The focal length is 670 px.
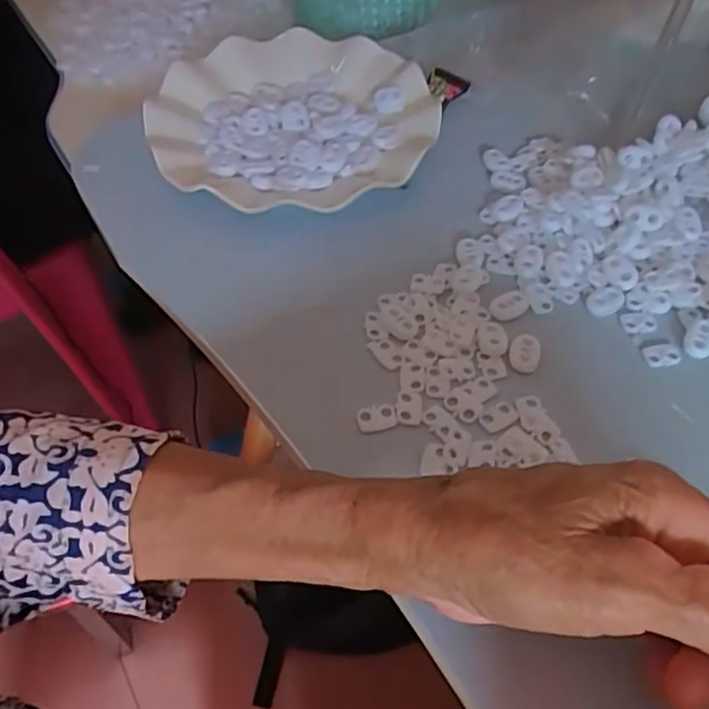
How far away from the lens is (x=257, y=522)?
23.2 cm

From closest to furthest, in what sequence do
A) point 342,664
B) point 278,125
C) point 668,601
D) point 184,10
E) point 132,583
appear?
1. point 668,601
2. point 132,583
3. point 278,125
4. point 184,10
5. point 342,664

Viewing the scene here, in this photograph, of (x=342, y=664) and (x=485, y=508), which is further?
(x=342, y=664)

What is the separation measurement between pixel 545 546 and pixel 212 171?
0.308 m

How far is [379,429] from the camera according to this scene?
0.316 metres

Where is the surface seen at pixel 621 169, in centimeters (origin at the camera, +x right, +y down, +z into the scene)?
(15.9, -11.0, 39.8)

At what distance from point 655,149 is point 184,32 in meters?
0.503

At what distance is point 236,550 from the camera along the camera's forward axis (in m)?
0.238

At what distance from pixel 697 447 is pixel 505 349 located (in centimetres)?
9.9

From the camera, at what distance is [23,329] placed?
34.17 inches

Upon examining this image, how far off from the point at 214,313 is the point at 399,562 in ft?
0.989

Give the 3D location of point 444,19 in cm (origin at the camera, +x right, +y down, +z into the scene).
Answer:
(6.6, -24.6, 49.4)

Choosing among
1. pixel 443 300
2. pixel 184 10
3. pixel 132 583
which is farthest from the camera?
pixel 184 10

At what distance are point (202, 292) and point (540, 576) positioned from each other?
13.02 inches

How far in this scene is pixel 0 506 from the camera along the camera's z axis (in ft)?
0.844

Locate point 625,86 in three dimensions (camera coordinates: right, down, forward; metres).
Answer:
(0.194, -0.192, 0.479)

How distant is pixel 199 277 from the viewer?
44.5cm

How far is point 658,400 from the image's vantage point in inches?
12.73

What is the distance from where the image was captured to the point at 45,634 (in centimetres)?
91.7

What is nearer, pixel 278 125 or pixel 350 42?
pixel 278 125

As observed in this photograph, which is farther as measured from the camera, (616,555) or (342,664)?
(342,664)

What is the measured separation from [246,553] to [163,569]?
0.121 feet

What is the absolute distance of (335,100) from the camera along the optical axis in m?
0.457
